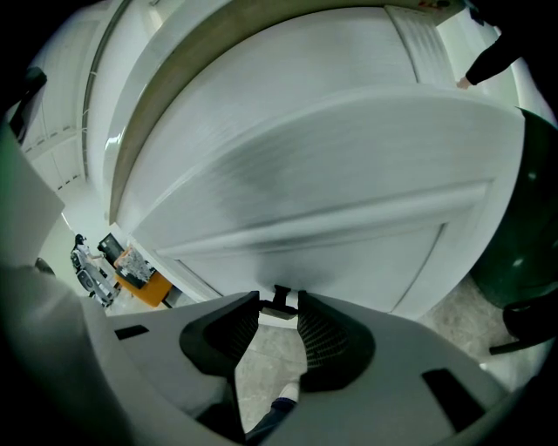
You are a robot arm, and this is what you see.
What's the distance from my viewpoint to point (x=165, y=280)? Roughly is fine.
77cm

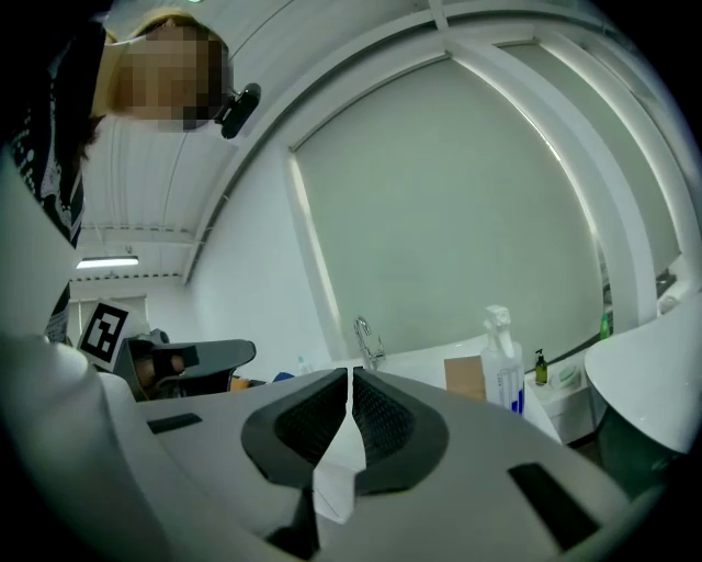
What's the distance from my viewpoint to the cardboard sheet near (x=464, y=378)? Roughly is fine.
33cm

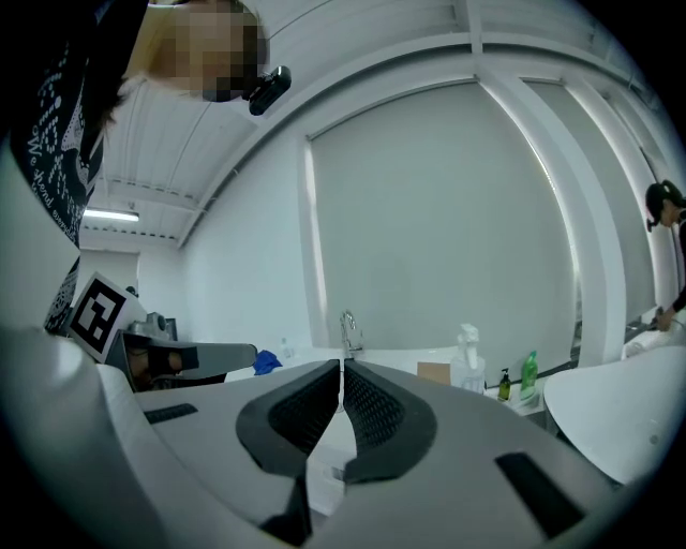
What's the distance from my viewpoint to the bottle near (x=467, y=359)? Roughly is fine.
19cm

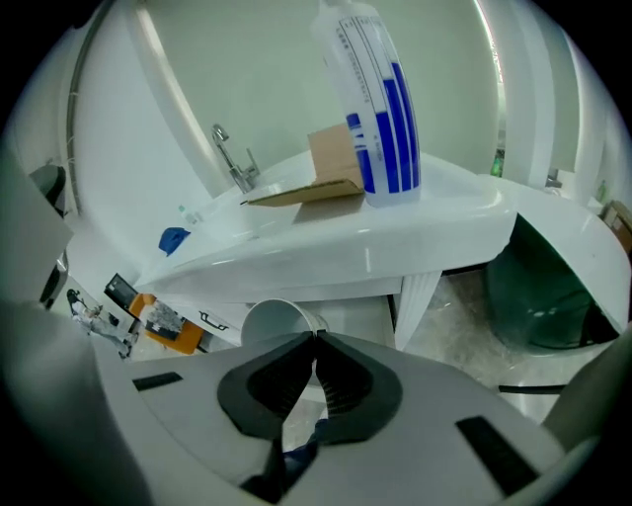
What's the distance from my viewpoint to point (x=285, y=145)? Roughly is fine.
58cm

